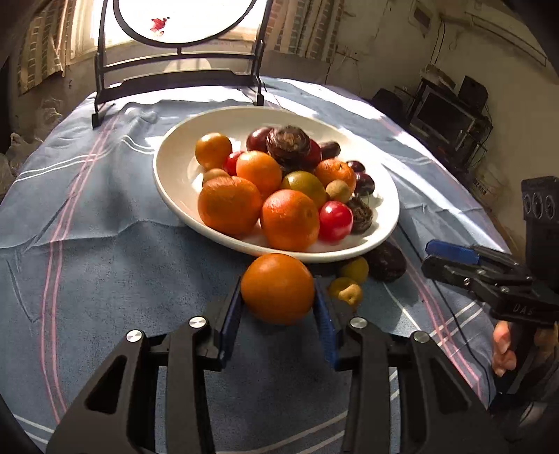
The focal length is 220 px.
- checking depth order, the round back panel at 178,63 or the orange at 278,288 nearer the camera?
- the orange
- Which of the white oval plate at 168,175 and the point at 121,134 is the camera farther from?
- the point at 121,134
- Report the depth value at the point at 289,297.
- 9.7 cm
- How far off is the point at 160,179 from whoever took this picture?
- 14.9 cm
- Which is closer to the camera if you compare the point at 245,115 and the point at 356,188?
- the point at 356,188
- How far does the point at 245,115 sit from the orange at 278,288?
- 25.8 cm
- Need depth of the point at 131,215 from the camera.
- 14.2 cm
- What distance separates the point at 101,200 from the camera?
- 15.5 cm
